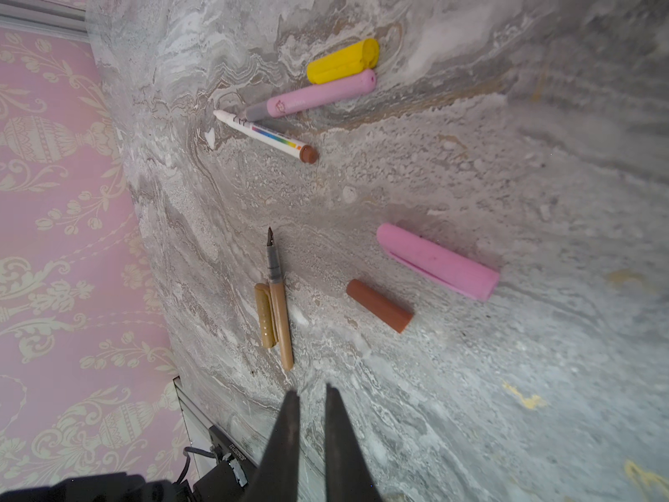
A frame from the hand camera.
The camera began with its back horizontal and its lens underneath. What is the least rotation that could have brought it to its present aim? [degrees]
44
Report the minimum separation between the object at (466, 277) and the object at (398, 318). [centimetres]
2.7
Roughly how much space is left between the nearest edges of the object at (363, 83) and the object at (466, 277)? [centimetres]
6.3
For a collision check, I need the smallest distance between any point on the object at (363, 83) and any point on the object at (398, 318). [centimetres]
9.7
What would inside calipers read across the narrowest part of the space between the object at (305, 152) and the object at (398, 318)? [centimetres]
7.5
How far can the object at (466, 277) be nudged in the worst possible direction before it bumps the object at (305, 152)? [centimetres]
6.2
